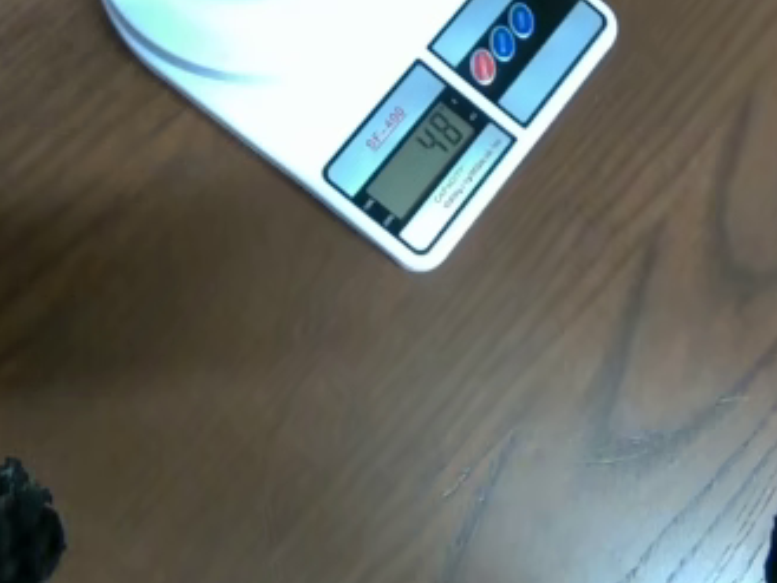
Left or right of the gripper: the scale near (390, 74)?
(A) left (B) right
A

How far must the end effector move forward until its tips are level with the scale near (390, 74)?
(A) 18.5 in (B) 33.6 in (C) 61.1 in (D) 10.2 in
D

